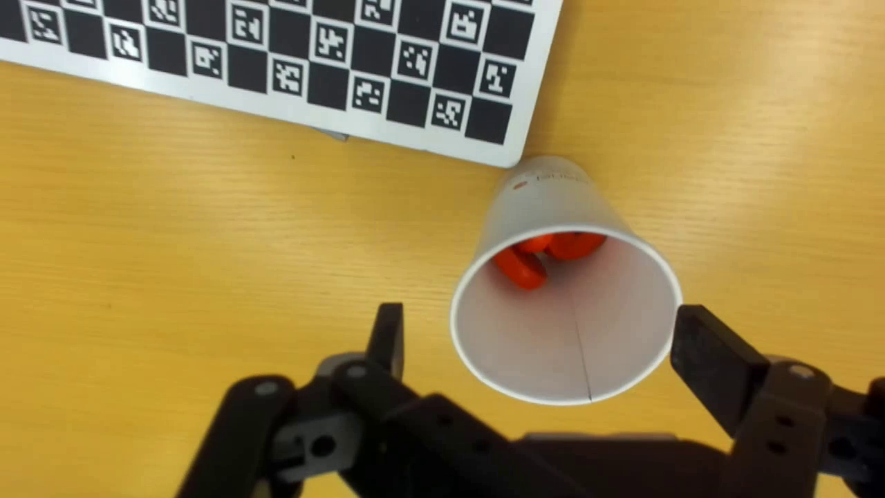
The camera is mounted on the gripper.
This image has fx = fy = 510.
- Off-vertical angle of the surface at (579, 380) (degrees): 10°
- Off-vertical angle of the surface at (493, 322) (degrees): 3°
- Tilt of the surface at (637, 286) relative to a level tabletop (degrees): 84°
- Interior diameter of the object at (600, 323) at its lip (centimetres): 8.1 cm
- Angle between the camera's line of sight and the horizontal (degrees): 59°
